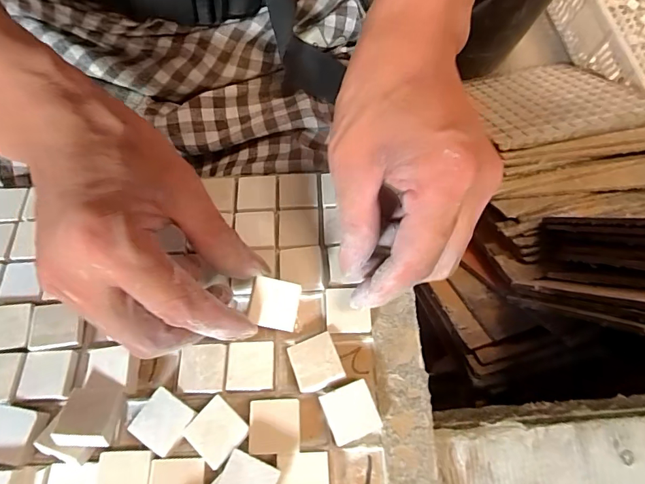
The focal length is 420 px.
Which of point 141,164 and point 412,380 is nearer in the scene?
point 141,164

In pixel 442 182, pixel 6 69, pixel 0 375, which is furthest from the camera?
pixel 0 375

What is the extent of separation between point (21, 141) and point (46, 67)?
38 millimetres

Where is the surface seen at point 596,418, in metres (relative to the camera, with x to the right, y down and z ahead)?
(0.149, 0.096, 0.229)

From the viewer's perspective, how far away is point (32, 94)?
0.625 ft

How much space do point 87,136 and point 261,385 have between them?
0.15 meters

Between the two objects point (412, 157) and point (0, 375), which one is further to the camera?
point (0, 375)

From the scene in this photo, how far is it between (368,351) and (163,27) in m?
0.24

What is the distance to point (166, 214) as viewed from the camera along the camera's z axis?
0.19m

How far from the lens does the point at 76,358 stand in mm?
238

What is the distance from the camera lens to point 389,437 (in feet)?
0.71

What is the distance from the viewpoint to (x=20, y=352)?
0.766 feet

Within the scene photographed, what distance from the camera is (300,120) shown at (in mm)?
295

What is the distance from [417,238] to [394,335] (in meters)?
0.08

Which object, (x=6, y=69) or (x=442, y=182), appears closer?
(x=442, y=182)

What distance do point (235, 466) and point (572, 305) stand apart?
0.44 m

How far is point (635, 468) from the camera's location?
220mm

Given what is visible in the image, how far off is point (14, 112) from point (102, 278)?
98mm

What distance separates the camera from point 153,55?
0.30 meters

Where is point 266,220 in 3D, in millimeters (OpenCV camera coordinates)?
(-36, -14, 270)

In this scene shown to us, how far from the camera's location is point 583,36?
0.94 metres

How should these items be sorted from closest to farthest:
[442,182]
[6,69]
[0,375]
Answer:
1. [442,182]
2. [6,69]
3. [0,375]

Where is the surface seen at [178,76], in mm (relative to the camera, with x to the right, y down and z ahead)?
(-100, -116, 294)
